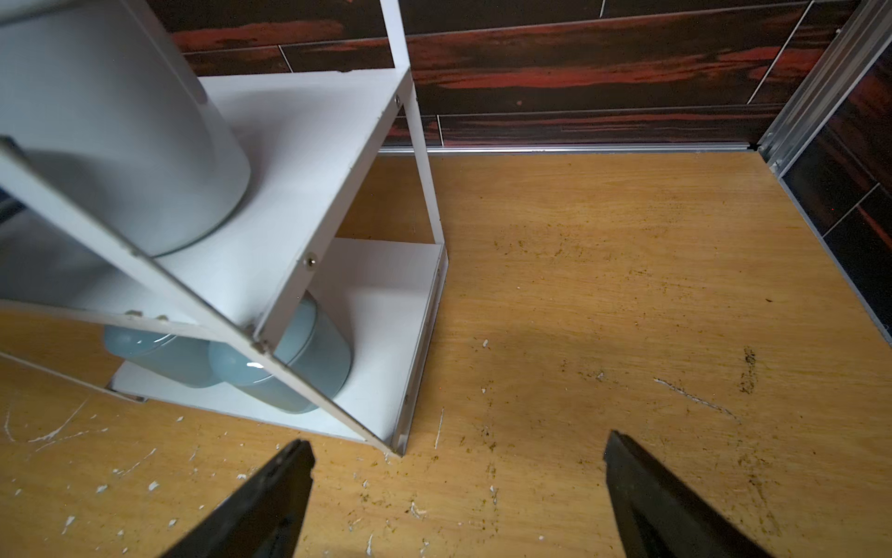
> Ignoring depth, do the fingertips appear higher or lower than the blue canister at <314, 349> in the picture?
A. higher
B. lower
B
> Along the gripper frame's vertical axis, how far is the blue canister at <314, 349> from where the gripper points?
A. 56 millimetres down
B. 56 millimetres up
A
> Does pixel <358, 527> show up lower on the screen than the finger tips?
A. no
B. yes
B
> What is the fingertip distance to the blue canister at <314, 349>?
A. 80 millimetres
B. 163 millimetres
B
